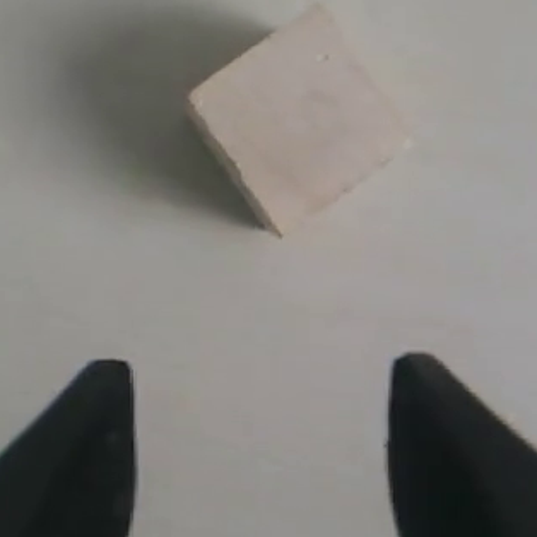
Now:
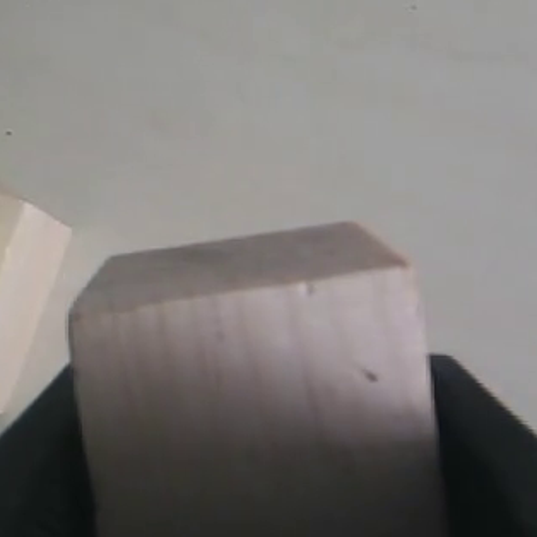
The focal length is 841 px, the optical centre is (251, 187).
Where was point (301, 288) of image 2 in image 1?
moved
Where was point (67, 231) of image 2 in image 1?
out of view
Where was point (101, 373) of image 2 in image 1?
moved
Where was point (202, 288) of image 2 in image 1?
moved
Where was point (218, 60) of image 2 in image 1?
out of view
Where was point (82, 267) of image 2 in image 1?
out of view
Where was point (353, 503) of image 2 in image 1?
on the gripper
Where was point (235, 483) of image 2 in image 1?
on the gripper
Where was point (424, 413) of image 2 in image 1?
moved
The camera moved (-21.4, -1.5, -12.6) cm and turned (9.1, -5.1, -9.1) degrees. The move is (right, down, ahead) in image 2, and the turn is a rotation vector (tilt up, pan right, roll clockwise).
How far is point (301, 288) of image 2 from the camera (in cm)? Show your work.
Same point in image 1: it moved, so can't triangulate
Estimated depth: about 9.4 cm
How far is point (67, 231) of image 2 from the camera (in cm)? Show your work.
Same point in image 1: out of view, so can't triangulate
Estimated depth: about 36.1 cm
